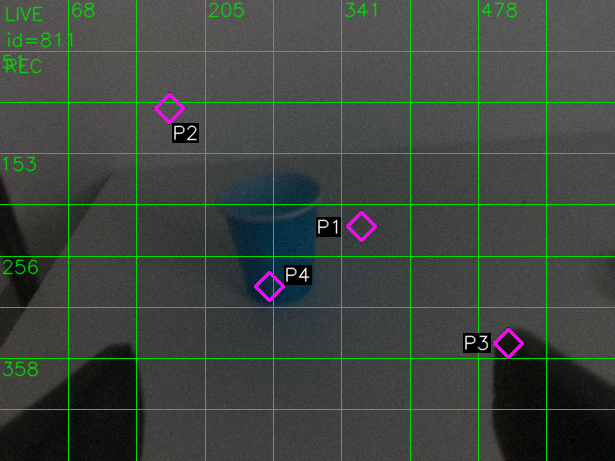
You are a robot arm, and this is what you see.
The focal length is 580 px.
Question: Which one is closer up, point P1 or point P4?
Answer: point P4

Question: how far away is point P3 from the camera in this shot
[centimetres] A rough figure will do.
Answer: about 11 centimetres

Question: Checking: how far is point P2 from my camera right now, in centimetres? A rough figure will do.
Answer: about 64 centimetres

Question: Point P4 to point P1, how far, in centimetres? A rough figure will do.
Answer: about 14 centimetres

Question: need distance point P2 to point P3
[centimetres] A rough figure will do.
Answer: about 58 centimetres

